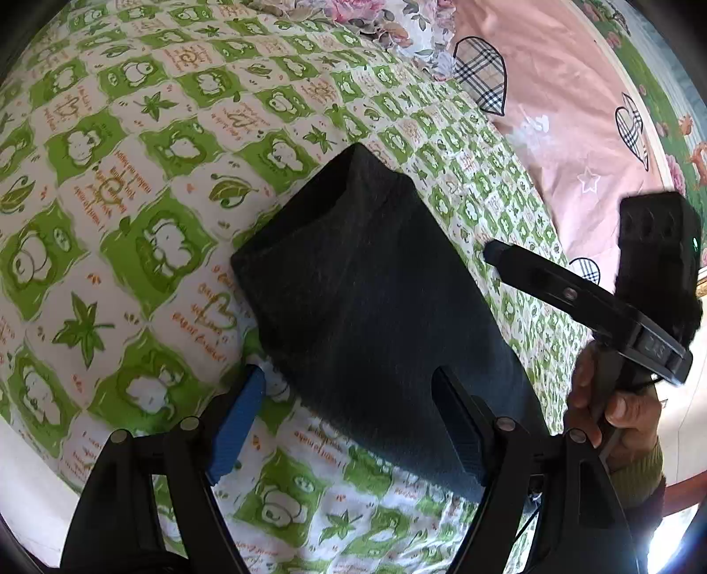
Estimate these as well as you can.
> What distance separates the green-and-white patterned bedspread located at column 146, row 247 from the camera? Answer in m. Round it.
0.09 m.
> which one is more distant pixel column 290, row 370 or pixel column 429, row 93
Pixel column 429, row 93.
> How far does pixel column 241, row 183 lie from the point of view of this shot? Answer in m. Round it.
0.13 m.
